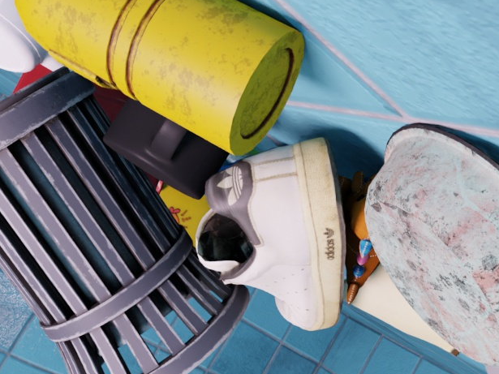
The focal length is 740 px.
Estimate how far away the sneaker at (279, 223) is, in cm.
55.8
